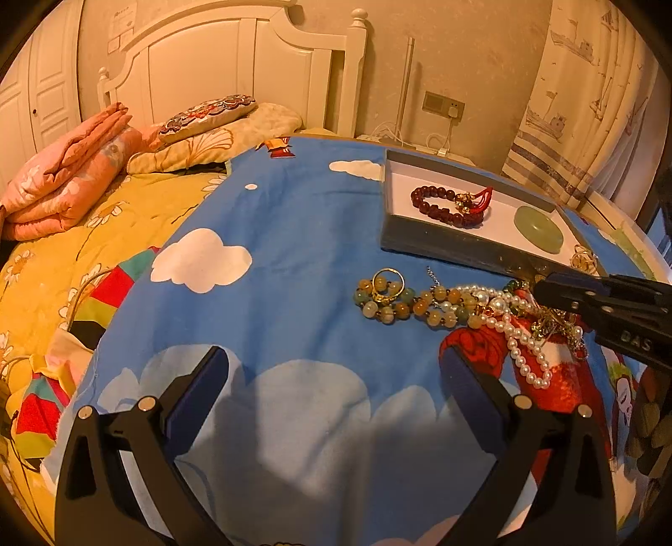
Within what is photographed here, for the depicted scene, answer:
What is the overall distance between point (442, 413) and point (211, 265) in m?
0.175

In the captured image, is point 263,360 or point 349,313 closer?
point 263,360

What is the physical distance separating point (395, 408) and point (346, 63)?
41.63 inches

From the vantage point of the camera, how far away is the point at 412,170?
30.9cm

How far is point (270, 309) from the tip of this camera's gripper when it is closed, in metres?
0.048

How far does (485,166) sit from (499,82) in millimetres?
412

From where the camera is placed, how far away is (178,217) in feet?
1.564

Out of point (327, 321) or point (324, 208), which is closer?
point (327, 321)

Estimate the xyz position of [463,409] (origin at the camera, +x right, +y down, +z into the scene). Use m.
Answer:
(0.051, 0.053, 0.084)

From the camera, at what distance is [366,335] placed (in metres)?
0.149

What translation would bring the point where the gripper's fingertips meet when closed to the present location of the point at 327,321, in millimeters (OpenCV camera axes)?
(-4, -8, 22)

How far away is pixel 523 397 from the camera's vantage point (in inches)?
2.44

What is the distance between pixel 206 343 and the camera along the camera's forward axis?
13.1 centimetres

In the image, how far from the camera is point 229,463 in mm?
89

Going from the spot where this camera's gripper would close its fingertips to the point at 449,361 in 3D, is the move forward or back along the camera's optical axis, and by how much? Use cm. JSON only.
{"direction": "back", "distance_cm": 2.8}

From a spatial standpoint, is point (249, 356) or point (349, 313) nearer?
point (249, 356)

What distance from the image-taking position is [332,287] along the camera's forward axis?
6.73 inches

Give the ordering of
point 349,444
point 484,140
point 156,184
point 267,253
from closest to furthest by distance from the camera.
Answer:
1. point 349,444
2. point 267,253
3. point 156,184
4. point 484,140

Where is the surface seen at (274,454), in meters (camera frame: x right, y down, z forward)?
(-0.028, 0.082, 0.096)

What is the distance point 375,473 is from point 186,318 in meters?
0.135

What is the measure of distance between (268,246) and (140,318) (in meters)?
0.109

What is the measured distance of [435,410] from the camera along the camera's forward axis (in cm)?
11.8

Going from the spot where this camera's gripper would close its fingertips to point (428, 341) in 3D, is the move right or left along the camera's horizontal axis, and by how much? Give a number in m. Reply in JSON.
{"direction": "right", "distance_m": 0.058}

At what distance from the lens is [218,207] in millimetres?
216

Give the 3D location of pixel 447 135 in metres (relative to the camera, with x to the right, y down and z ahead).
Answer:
(0.482, -0.599, 0.913)

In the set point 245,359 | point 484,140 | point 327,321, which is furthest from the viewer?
point 484,140
